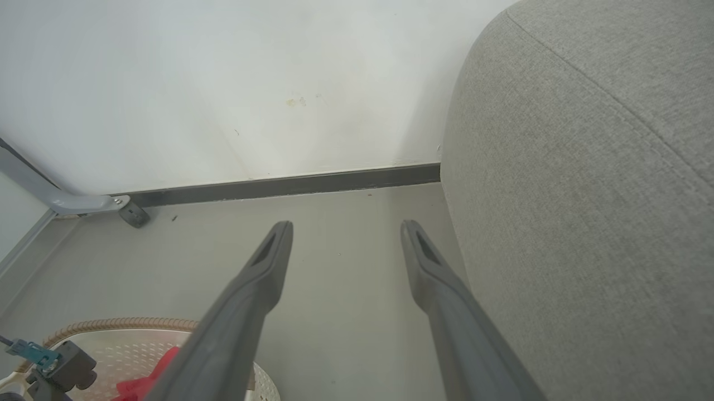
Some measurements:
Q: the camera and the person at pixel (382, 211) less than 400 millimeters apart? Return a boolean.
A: Can't see any person.
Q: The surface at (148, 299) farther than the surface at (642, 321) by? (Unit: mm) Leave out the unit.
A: 399
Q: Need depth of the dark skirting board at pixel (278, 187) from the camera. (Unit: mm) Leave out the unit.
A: 598
